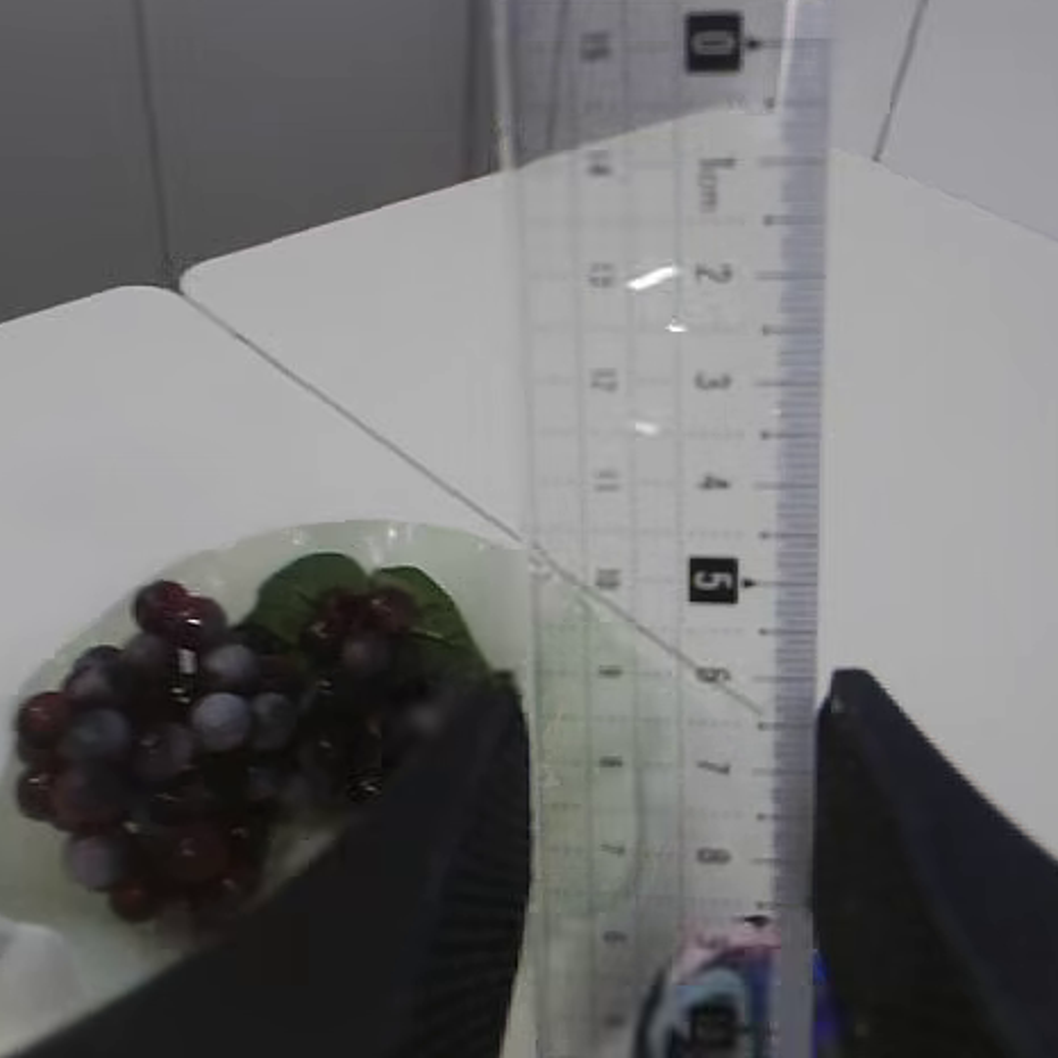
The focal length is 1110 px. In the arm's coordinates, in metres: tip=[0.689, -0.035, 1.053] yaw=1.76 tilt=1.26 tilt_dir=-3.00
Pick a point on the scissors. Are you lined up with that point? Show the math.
Scissors: pixel (707, 993)
Going straight down, the gripper lands at: (665, 704)
Gap right in the picture ≈ 0.007 m
Gap up in the picture ≈ -0.022 m
Picture right, in the arm's axes = (cos(yaw), sin(yaw)) = (cos(1.76), sin(1.76)) = (-0.188, 0.982)
Picture up, in the arm's axes = (-sin(yaw), cos(yaw)) = (-0.982, -0.188)
Move = gap right × picture right + gap up × picture up = 0.007 × (-0.188, 0.982) + (-0.022) × (-0.982, -0.188) = (0.020, 0.011) m
Goal = tip + move = (0.689, -0.035) + (0.020, 0.011) = (0.709, -0.024) m
Length of the move = √(0.020² + 0.011²) = 0.023 m
Lined up (within 0.02 m)? 0.023 ≥ 0.02, so no
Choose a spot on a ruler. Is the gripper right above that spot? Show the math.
Ruler: pixel (668, 491)
Going straight down, the gripper lands at: (665, 704)
Gap right in the picture ≈ -0.004 m
Gap up in the picture ≈ 0.008 m
Picture right, in the arm's axes = (cos(yaw), sin(yaw)) = (cos(1.76), sin(1.76)) = (-0.188, 0.982)
Picture up, in the arm's axes = (-sin(yaw), cos(yaw)) = (-0.982, -0.188)
Move = gap right × picture right + gap up × picture up = -0.004 × (-0.188, 0.982) + 0.008 × (-0.982, -0.188) = (-0.007, -0.005) m
Goal = tip + move = (0.689, -0.035) + (-0.007, -0.005) = (0.682, -0.040) m
Length of the move = √((-0.007)² + (-0.005)²) = 0.009 m
Lined up (within 0.02 m)? 0.009 < 0.02, so yes
